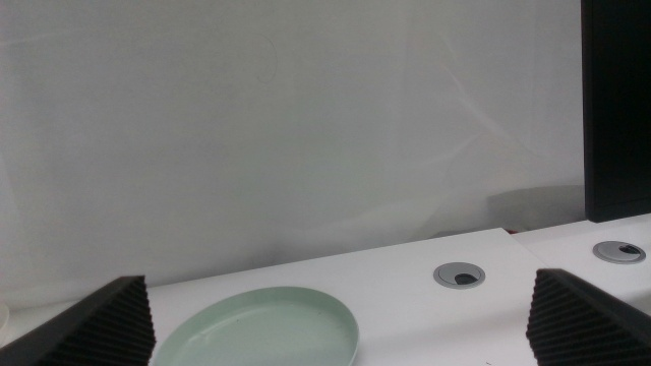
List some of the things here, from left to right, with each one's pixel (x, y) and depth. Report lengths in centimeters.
- light green plate: [280, 325]; 46.9 cm
- black monitor: [615, 34]; 38.0 cm

